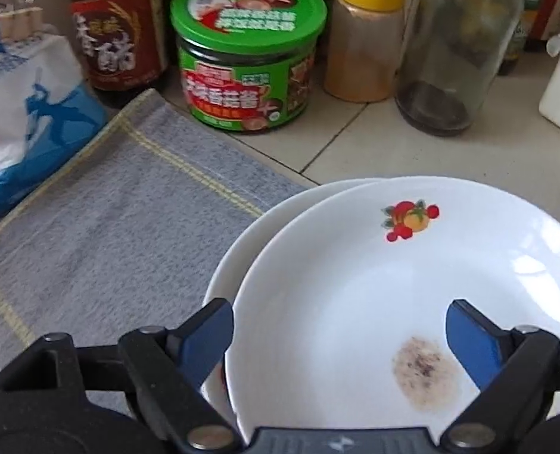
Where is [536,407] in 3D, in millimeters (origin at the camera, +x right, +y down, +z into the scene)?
(46, 35, 68)

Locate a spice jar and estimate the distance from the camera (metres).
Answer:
[367, 34], 0.290 metres

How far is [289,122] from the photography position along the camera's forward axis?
0.317 meters

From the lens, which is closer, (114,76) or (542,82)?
(114,76)

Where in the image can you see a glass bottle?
(457, 28)

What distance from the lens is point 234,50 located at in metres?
0.247

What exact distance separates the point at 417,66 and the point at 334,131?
75 millimetres

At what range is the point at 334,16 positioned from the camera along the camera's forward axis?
0.294m

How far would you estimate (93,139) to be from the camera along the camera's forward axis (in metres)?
0.279

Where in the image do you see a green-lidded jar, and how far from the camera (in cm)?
(248, 52), 24.7 cm

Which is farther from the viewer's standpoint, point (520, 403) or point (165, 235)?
point (165, 235)

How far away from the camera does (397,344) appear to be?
0.644 ft

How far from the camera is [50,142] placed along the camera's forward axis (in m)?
0.257

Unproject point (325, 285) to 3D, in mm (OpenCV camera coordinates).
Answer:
(21, 27, 204)

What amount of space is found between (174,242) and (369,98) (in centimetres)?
18.6

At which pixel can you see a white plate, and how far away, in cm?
[347, 296], 20.5 cm

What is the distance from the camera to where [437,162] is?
29.8 centimetres

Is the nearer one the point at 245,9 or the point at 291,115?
the point at 245,9

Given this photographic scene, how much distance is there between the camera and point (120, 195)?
10.69 inches

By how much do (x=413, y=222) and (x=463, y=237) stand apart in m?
0.026

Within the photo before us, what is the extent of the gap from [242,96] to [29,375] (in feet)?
0.753
